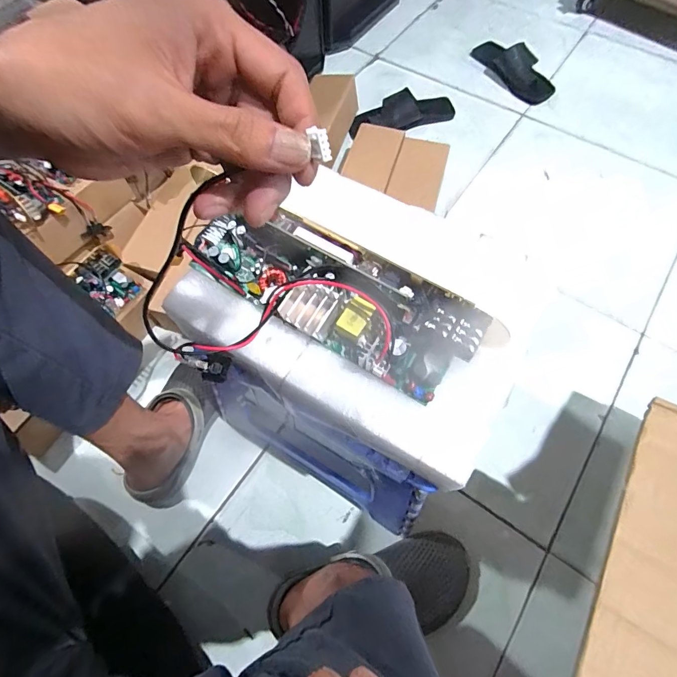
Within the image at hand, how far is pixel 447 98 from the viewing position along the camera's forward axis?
0.893 m

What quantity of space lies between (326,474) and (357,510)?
0.078 meters

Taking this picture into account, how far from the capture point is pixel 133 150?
151 millimetres

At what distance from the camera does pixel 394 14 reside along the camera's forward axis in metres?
1.071

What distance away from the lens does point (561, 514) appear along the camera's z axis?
0.560 metres

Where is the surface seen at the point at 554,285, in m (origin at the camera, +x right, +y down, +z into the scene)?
(0.385, -0.095, 0.718)

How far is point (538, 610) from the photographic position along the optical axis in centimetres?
50.5

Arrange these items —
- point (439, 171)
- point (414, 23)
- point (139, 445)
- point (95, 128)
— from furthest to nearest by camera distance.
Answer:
1. point (414, 23)
2. point (439, 171)
3. point (139, 445)
4. point (95, 128)

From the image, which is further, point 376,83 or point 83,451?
point 376,83

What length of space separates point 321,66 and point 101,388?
91.0 cm

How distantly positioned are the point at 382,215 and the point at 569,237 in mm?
532

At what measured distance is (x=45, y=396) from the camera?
1.135 feet

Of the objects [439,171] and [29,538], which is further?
[439,171]

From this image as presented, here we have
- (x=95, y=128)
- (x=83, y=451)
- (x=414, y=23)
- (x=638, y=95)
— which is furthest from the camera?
(x=414, y=23)

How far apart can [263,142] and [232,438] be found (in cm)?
53.5

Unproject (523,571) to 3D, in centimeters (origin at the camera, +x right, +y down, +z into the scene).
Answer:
(24.5, 31.0, 53.1)

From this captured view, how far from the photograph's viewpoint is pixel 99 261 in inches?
23.74

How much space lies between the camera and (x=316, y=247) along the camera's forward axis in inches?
12.11

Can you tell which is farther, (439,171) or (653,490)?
(439,171)

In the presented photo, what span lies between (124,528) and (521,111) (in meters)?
1.125

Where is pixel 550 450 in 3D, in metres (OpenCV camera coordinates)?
(0.319, 0.169, 0.604)

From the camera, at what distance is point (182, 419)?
55.3 cm

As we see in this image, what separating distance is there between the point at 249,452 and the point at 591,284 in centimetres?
65.4
